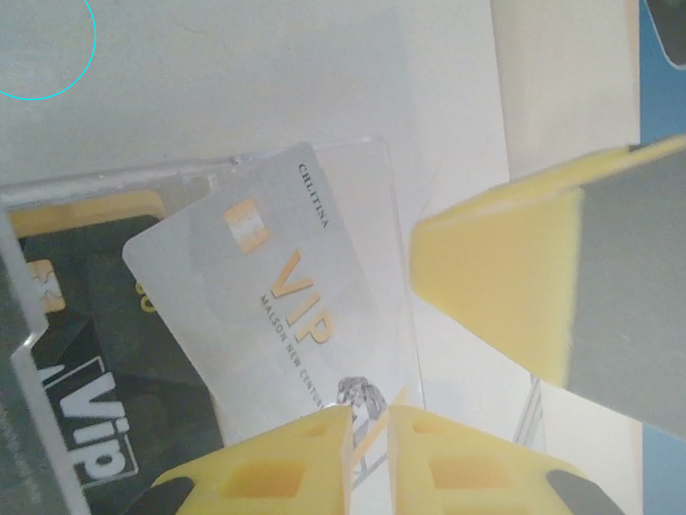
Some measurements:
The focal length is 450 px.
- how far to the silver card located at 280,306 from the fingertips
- Around 3.5 cm.
